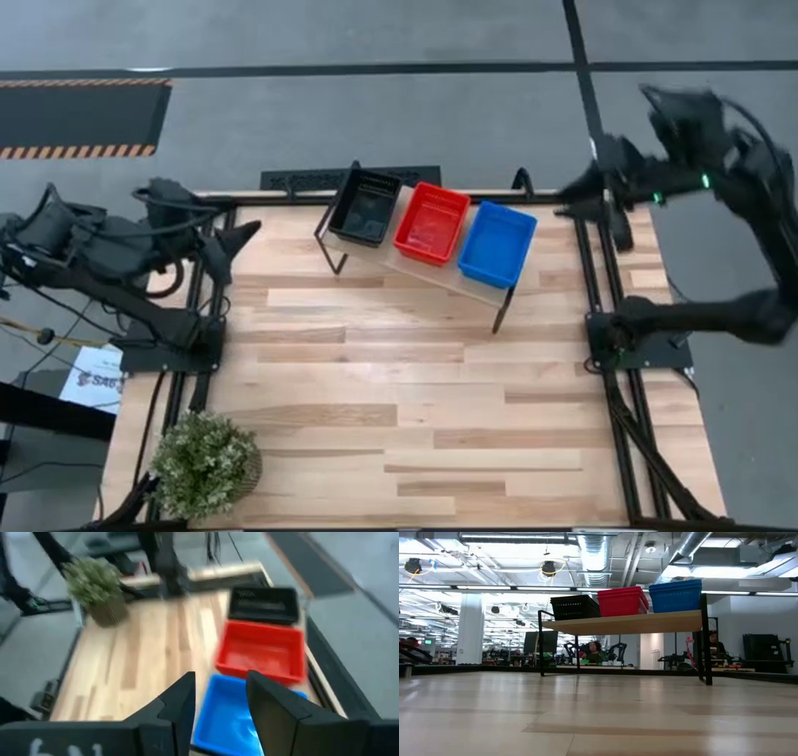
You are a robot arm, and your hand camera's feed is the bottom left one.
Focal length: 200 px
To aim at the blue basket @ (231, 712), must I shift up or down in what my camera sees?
down
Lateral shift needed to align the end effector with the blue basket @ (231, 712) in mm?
right 43 millimetres
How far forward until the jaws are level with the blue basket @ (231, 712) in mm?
approx. 197 millimetres
